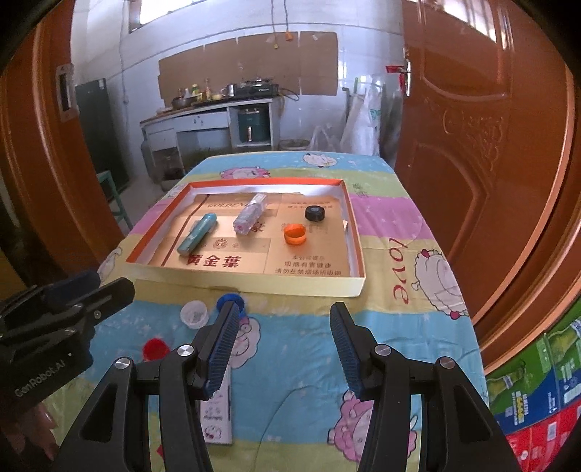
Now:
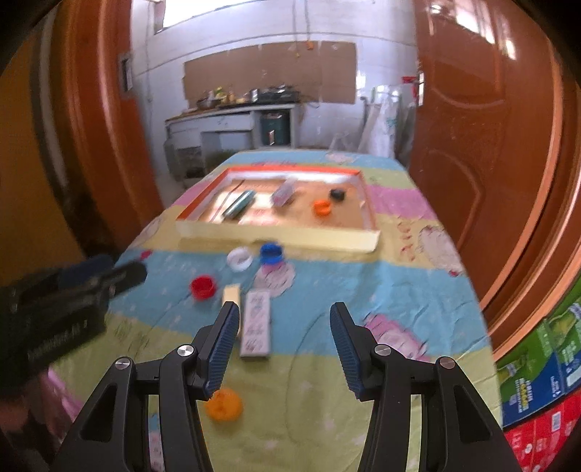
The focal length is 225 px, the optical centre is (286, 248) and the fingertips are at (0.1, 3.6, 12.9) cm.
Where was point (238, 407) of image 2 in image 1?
out of view
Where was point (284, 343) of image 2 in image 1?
[247, 429]
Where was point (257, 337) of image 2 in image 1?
[216, 423]
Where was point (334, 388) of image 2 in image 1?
out of view
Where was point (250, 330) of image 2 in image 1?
[208, 414]
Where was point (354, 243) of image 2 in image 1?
[334, 288]
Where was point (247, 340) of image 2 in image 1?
[206, 426]
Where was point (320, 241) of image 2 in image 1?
[290, 289]
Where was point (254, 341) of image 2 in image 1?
[212, 428]
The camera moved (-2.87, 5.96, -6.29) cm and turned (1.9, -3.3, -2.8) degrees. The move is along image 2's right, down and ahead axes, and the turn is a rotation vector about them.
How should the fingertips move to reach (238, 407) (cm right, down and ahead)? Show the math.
In image 1: out of view, so can't triangulate
Depth ≈ 14.3 cm
Right of the camera ≈ -3.8 cm
Down from the camera ≈ 12.6 cm
From the fingertips = (right, down, depth) - fingertips = (-3.8, 12.6, 14.3) - (0.1, 3.6, 12.9) = (-3.9, 9.0, 1.4) cm
Would the fingertips close on that exact spot? no
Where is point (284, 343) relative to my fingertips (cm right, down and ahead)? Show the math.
In image 1: (247, 429)
Lens distortion: too large to triangulate
Depth ≈ 19.8 cm
Right of the camera ≈ -0.2 cm
Down from the camera ≈ 8.9 cm
From the fingertips = (right, down, depth) - fingertips = (-0.2, 8.9, 19.8) - (0.1, 3.6, 12.9) = (-0.3, 5.3, 6.9) cm
Would the fingertips close on that exact spot? no
